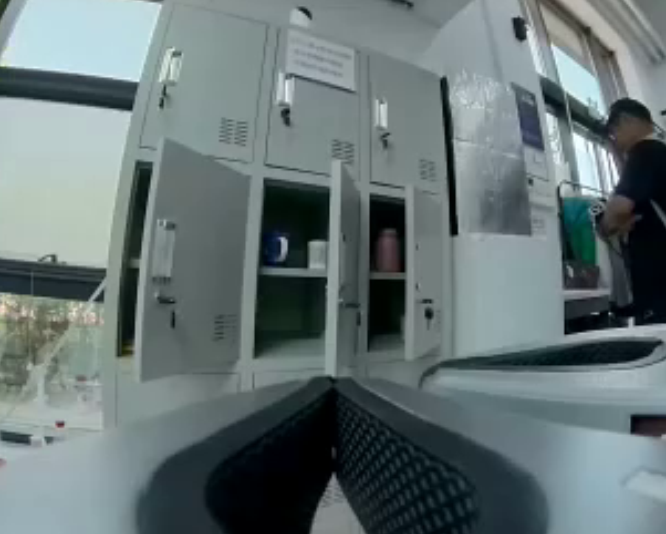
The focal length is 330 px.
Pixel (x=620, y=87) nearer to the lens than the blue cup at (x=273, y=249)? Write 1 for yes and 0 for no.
0
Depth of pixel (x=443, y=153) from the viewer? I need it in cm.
101.5
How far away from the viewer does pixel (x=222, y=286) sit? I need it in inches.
27.0
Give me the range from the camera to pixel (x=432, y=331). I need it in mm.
824
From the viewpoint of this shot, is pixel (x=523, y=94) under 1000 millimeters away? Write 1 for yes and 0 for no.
0
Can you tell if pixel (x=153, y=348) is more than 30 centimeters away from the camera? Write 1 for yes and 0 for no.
1
